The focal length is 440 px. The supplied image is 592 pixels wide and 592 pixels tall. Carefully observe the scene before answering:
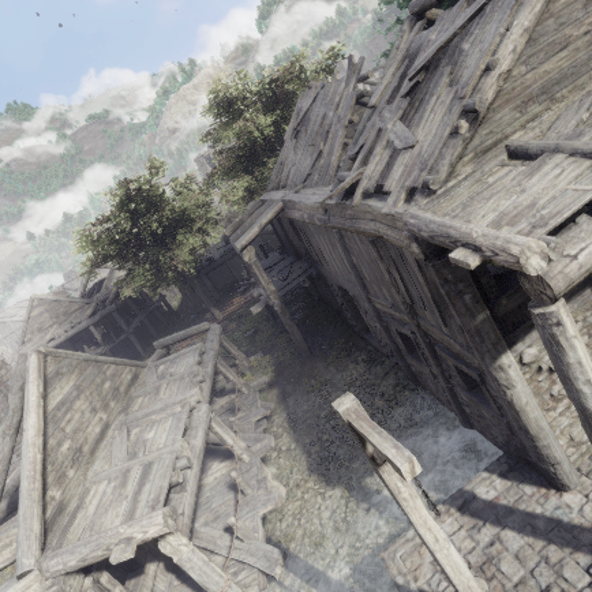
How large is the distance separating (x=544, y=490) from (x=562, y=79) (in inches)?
298

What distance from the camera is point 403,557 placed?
9.27m

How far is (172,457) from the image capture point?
412 inches

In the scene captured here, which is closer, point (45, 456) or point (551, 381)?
point (551, 381)

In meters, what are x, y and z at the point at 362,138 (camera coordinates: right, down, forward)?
(1.60, -3.87, 10.33)

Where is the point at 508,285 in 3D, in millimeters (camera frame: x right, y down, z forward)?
(3804, -231, 8044)

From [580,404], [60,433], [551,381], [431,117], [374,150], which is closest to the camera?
[580,404]

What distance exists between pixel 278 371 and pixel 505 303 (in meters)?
11.5

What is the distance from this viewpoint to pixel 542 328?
582cm

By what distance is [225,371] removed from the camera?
674 inches

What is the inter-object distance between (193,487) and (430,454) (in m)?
6.31

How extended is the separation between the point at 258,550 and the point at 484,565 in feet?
15.3

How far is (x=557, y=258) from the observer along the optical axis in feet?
18.1

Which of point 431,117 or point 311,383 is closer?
point 431,117

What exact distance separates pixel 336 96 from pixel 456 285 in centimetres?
1051

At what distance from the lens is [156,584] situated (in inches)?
417

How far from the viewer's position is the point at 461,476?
37.5ft

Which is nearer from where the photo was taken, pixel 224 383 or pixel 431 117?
pixel 431 117

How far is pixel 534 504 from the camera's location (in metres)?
8.76

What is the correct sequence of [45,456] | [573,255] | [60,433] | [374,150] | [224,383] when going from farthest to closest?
1. [224,383]
2. [60,433]
3. [45,456]
4. [374,150]
5. [573,255]

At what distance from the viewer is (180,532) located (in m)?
8.77

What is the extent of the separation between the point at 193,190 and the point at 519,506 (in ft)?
81.5

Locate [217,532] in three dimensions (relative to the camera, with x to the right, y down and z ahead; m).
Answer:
(-1.97, 5.76, 11.44)
